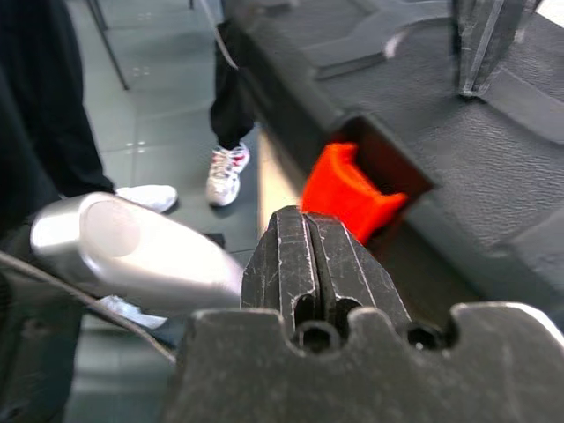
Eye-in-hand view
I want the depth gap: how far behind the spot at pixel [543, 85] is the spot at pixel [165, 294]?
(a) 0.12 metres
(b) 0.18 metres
(b) 0.18 metres
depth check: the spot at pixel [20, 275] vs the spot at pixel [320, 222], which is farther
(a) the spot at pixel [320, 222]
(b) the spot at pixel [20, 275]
(b) the spot at pixel [20, 275]
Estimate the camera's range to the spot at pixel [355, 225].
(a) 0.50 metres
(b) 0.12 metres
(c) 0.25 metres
(b) 0.12 metres
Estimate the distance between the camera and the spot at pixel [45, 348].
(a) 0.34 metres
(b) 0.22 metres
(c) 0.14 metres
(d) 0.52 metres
(b) 0.22 metres
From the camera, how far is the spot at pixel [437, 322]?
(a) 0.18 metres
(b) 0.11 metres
(b) 0.11 metres
